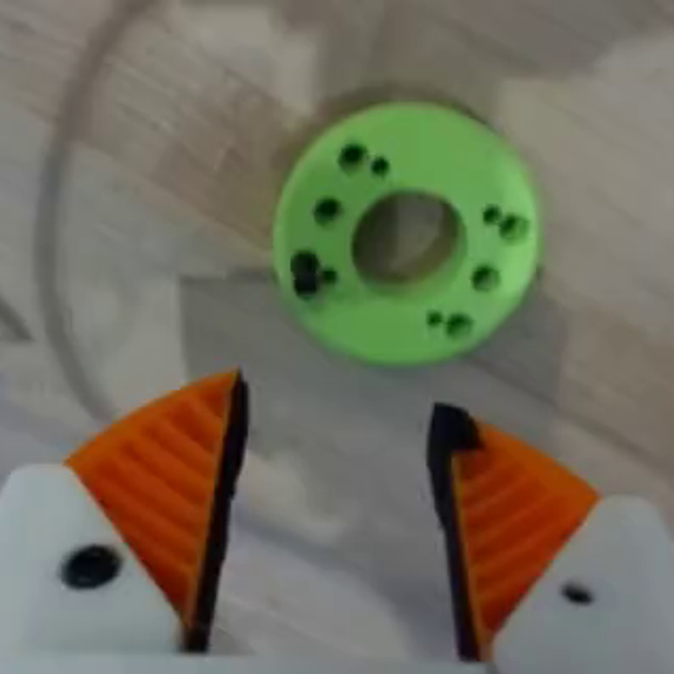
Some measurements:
Is the lime-green disc at column 408, row 147 small enough across to fit a 200 millimeters opening? Yes or no?
Yes.
